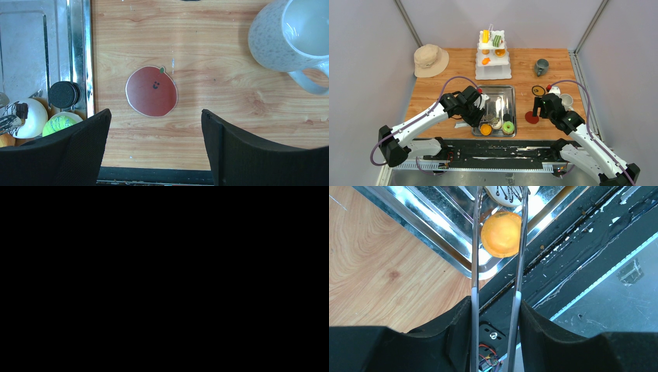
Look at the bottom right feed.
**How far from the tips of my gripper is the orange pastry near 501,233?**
Around 0.106 m to the orange pastry near 501,233.

